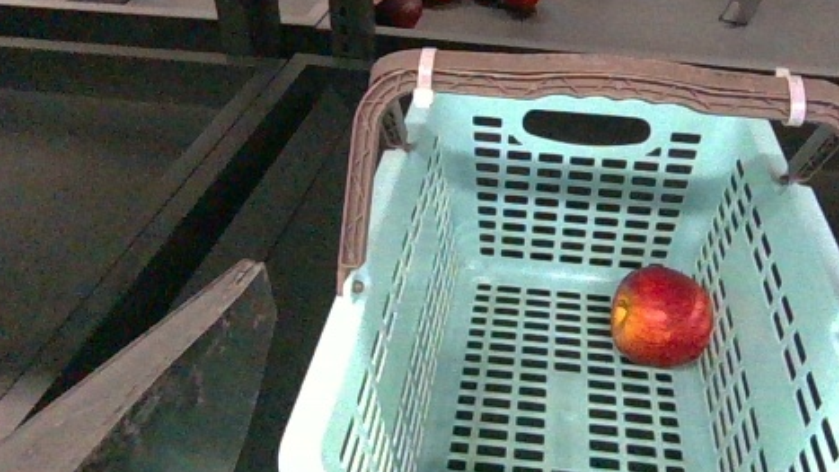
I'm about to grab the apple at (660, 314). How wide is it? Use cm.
I'd put it at 8.0 centimeters.
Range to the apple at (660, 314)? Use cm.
54.9 centimeters.
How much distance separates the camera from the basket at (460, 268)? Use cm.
Close to 65.8 centimeters.
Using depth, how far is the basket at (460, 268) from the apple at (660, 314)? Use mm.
About 192 millimeters apart.
